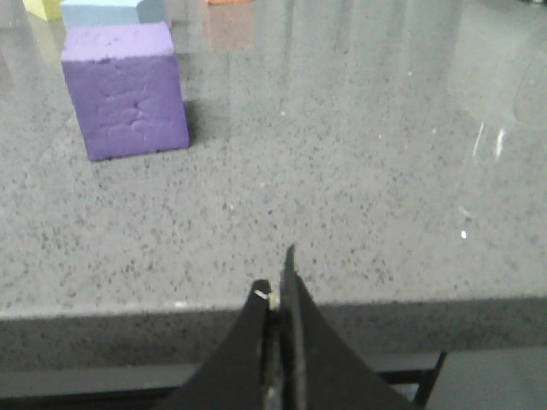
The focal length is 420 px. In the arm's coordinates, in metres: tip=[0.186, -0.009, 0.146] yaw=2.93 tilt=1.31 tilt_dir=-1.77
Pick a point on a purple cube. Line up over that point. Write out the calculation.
Purple cube: at (120, 68)
Going straight down, the gripper lands at: (286, 391)
Error right in the image ~ -0.082 m
Error up in the image ~ 0.147 m
Image right, in the arm's axes = (cos(yaw), sin(yaw)) = (cos(2.93), sin(2.93)) = (-0.978, 0.210)
Image up, in the arm's axes = (-sin(yaw), cos(yaw)) = (-0.210, -0.978)
Move = error right * image right + error up * image up = -0.082 * (-0.978, 0.210) + 0.147 * (-0.210, -0.978) = (0.049, -0.161) m
Goal = tip + move = (0.186, -0.009) + (0.049, -0.161) = (0.235, -0.170) m
Length of the move = sqrt(0.049**2 + (-0.161)**2) = 0.168 m
Already lined up (within 0.02 m)? 0.168 >= 0.02, so no
